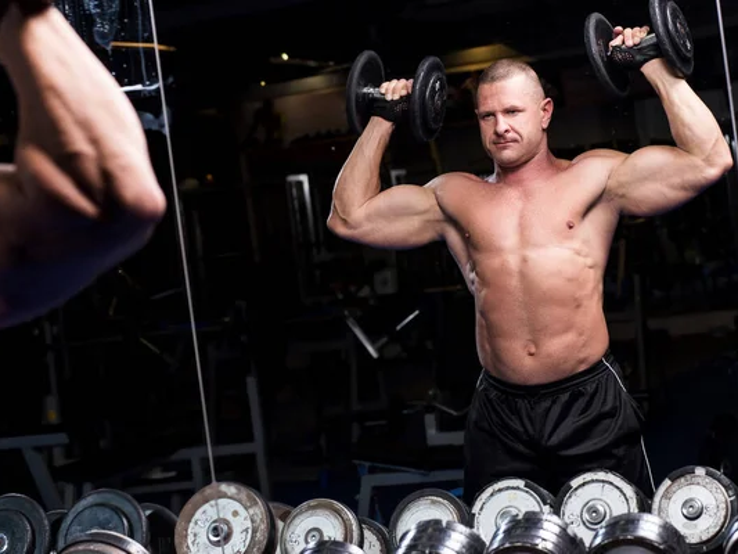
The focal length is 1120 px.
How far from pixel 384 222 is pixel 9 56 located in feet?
7.62

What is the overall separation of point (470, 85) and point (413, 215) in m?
0.64

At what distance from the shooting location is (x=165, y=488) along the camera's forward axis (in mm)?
3709

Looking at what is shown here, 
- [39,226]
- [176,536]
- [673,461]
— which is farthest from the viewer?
[673,461]

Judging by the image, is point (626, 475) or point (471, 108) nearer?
point (626, 475)

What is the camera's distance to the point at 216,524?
8.82 feet

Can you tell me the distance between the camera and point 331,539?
243 cm

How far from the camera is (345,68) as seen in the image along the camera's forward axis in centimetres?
340

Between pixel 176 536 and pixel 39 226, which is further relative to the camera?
pixel 176 536

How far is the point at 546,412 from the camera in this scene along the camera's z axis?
8.47ft

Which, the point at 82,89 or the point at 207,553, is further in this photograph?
the point at 207,553

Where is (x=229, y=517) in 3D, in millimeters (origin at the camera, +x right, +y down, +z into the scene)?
(-332, 570, 2662)

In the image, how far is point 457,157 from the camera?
10.9ft

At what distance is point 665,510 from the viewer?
95.8 inches

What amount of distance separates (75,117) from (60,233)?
51mm

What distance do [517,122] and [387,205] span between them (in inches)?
15.4

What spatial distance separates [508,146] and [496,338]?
0.46 meters

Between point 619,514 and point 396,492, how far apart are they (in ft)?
3.88

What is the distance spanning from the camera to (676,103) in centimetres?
249

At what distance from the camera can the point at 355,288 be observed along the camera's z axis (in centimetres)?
345

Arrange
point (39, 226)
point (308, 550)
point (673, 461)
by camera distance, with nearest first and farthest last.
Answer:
point (39, 226)
point (308, 550)
point (673, 461)

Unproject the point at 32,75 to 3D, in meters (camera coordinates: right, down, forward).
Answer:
(-0.15, -0.09, 0.49)

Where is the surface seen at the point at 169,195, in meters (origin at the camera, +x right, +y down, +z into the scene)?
(-0.63, -0.26, 3.56)
